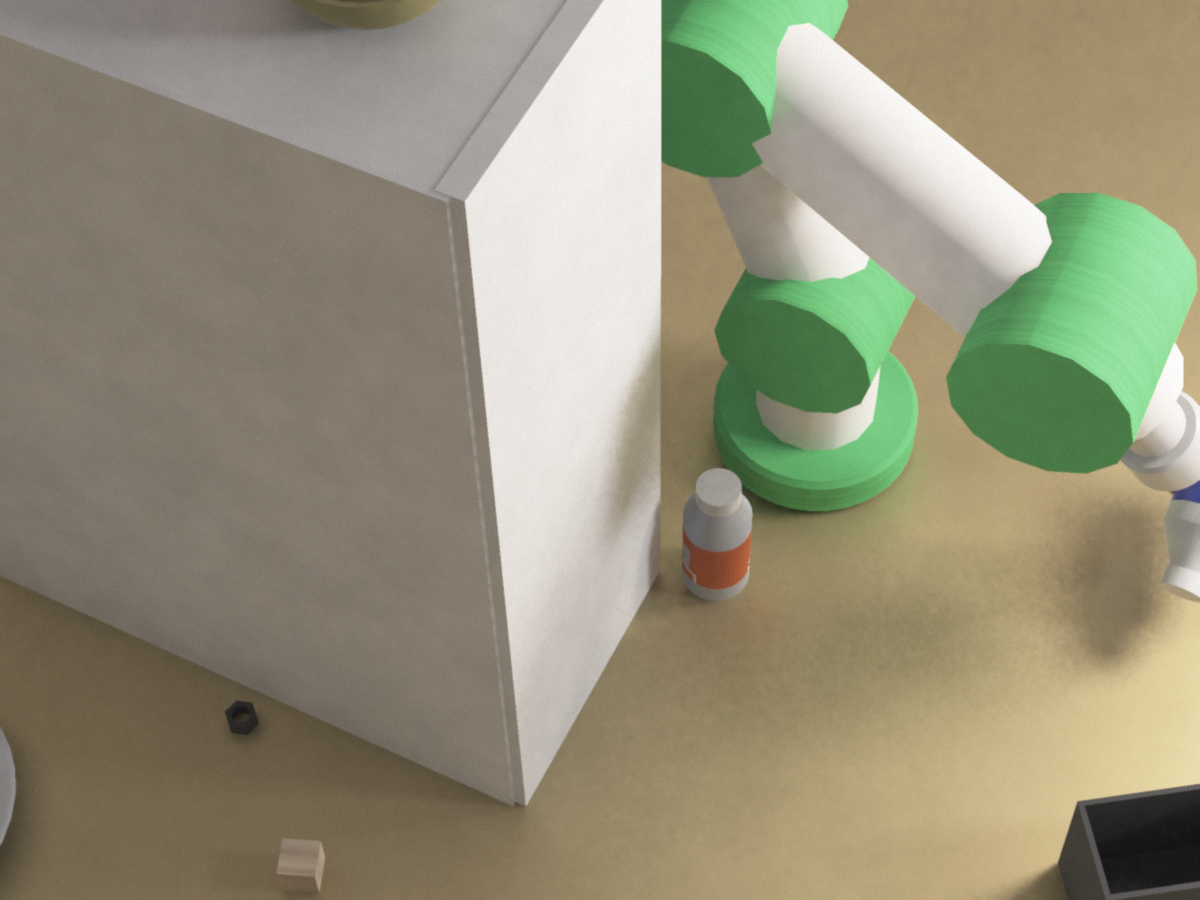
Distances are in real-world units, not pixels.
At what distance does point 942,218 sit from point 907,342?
0.41 metres

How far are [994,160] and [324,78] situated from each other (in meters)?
0.87

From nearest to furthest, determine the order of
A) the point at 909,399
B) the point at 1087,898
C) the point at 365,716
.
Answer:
the point at 1087,898 → the point at 365,716 → the point at 909,399

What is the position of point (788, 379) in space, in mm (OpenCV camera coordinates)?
(124, -46, 1585)

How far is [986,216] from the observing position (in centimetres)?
135.9

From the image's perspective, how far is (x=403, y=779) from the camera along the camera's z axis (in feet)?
5.16

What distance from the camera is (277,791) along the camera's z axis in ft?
5.15

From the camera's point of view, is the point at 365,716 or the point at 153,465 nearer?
the point at 153,465

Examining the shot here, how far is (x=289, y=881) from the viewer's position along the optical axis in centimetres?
151.8

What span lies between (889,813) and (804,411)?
0.28 m

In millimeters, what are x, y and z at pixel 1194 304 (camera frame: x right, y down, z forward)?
(441, -108, 1783)

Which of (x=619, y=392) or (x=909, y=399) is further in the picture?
(x=909, y=399)

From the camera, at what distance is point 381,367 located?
1.21 meters

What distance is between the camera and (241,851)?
5.073 feet

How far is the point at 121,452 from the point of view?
142.4 centimetres

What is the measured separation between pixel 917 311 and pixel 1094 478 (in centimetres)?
18.9

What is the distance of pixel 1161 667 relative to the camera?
160.9 cm
